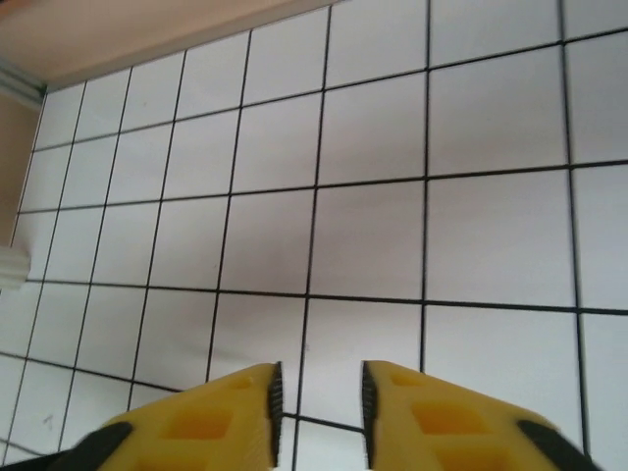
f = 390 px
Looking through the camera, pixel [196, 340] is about 38.4 centimetres away.
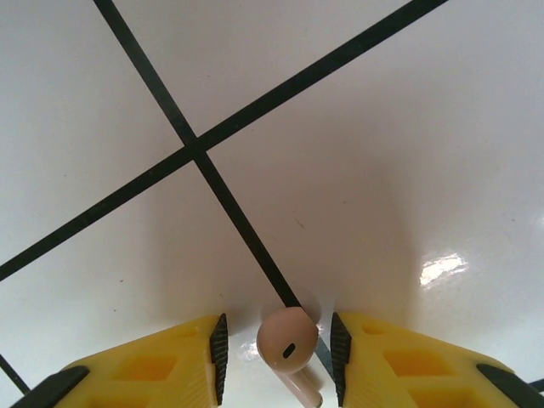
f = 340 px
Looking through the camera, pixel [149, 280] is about 9.7 centimetres away.
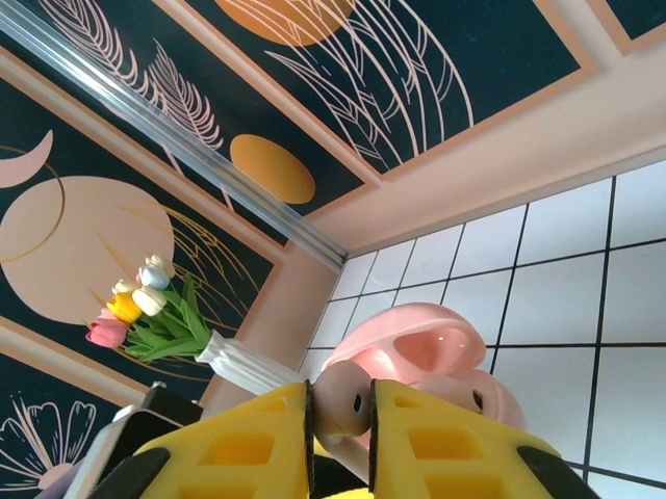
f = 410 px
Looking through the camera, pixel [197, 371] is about 72.2 centimetres away.
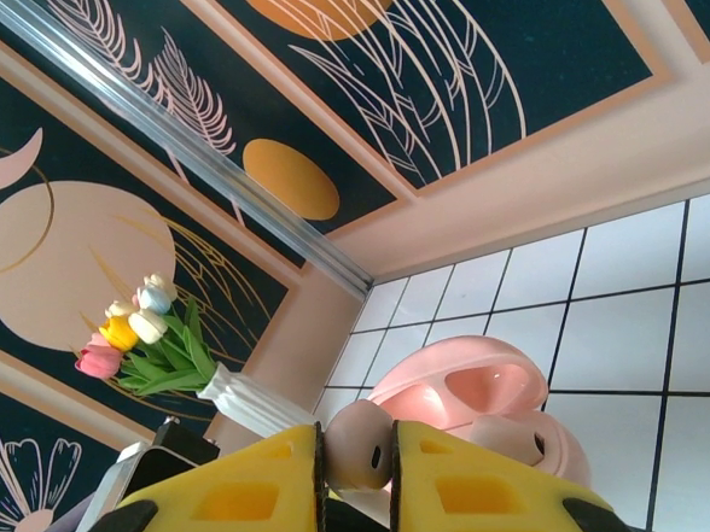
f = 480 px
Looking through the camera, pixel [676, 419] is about 33.6 centimetres away.
